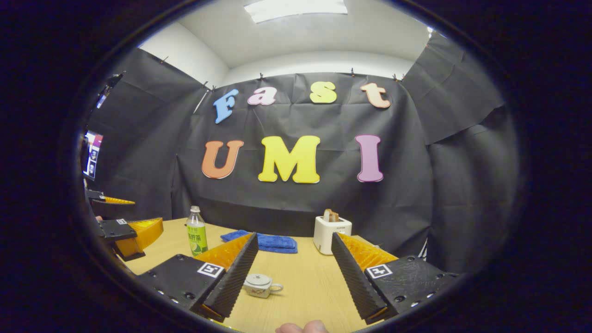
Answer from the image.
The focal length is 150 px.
Does point (398, 146) or point (206, 114) sit farther from the camera?
1) point (398, 146) 2) point (206, 114)
=> 2
What depth would a depth sensor at the camera report for point (282, 74)?
1) 0.579m 2) 1.148m
=> 2
depth of point (364, 185)
1) 0.752m 2) 0.431m
=> 1
Which sits in front relative to the camera, point (379, 128) or point (237, 126)?
1) point (379, 128) 2) point (237, 126)
=> 1
Camera-to-point (240, 66) range?
1) 1.108m 2) 1.855m
=> 2
Q: distance between point (282, 74) and point (206, 114)?
1) 5.028m 2) 0.846m 3) 1.532m 4) 2.775m
=> 2
Tell me how far it is between point (364, 185) and point (398, 146).
1) 0.179m 2) 0.364m 3) 0.088m
=> 2
Determine the distance from point (237, 126) to point (379, 128).
1) 0.133m 2) 0.972m 3) 0.258m 4) 0.501m
=> 2
